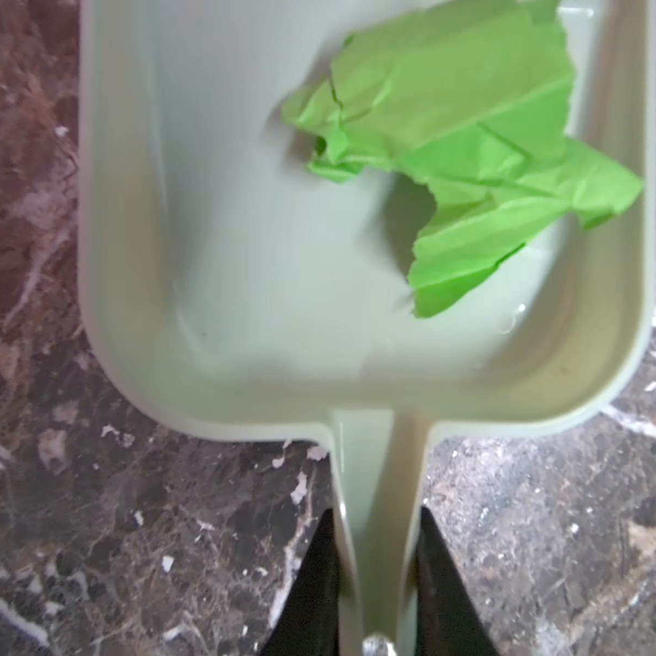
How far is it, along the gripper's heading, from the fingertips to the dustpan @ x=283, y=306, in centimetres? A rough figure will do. approx. 3 centimetres
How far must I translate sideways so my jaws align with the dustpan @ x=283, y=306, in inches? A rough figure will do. 1 inch left
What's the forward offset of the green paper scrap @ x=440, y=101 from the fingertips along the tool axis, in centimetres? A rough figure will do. approx. 3 centimetres
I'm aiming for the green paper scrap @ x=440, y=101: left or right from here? right
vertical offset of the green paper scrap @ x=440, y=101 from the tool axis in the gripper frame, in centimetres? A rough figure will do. up: 9 centimetres
